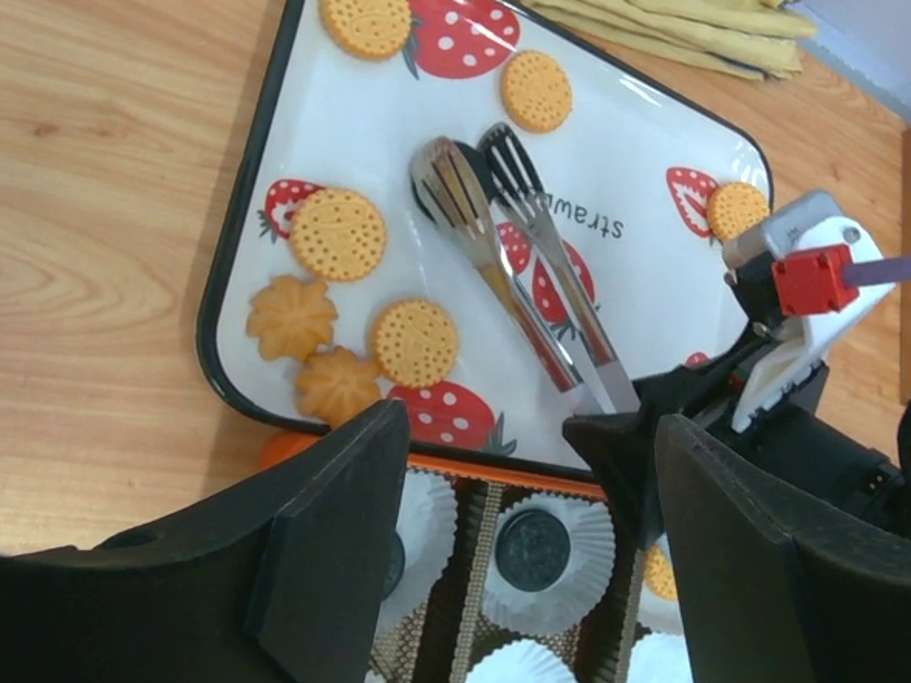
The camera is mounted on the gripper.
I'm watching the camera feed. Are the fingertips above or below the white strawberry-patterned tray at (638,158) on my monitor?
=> below
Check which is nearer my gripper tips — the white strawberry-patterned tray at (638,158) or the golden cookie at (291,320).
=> the golden cookie
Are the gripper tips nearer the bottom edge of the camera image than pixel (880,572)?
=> no
